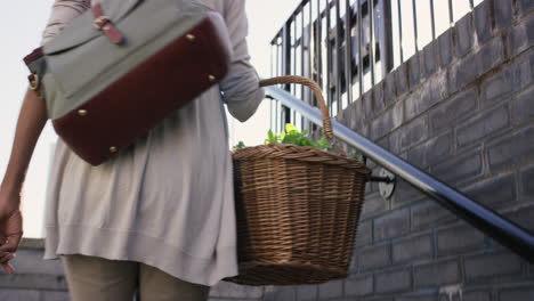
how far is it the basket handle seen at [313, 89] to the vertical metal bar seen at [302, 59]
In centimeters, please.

~238.6 centimeters

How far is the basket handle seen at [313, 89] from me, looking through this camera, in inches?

Estimated at 90.2 inches.

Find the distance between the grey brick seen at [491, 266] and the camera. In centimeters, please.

About 272.5 centimeters.

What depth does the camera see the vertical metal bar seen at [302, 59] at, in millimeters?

Estimated at 4658 millimeters.

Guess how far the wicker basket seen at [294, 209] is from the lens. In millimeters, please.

Close to 2149 millimeters.

